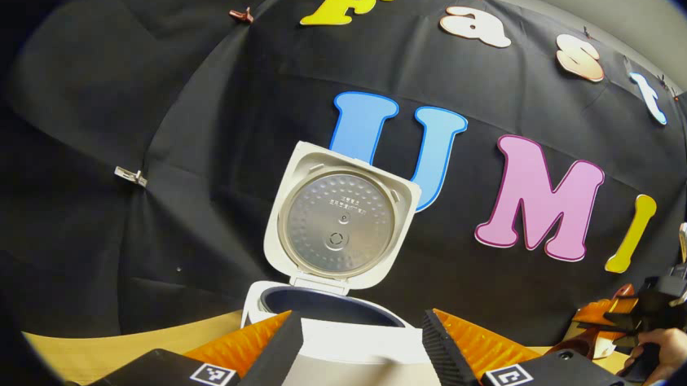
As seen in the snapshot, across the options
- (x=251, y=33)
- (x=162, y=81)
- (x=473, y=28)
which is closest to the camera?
(x=162, y=81)

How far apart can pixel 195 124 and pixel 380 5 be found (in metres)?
0.77

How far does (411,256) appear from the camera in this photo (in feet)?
1.88

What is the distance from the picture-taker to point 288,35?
2.337ft

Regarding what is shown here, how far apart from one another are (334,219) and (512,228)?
1.360ft

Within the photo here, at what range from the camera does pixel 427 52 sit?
607mm

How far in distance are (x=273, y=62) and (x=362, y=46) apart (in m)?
0.27

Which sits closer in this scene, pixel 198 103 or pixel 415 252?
pixel 415 252

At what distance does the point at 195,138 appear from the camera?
0.66m

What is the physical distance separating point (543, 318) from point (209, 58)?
1349mm

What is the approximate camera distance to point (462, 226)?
545 millimetres

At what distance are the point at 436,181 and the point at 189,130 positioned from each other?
2.246ft

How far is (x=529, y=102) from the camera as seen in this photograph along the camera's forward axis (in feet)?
1.70

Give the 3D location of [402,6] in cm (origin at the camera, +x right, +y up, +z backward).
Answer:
(18.5, 75.1, -67.6)

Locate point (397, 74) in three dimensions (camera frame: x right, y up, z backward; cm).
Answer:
(13.4, 35.3, -60.7)

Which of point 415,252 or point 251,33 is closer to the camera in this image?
point 415,252

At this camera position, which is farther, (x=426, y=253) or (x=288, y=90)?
(x=288, y=90)

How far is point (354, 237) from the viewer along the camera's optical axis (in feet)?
1.47

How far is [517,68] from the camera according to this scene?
53.7 centimetres

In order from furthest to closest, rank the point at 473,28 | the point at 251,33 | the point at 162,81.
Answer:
1. the point at 251,33
2. the point at 473,28
3. the point at 162,81

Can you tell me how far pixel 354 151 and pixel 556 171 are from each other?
0.51 meters

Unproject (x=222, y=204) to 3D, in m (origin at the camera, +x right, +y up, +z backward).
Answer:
(-0.341, -0.036, -0.675)

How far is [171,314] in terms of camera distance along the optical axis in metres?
0.54
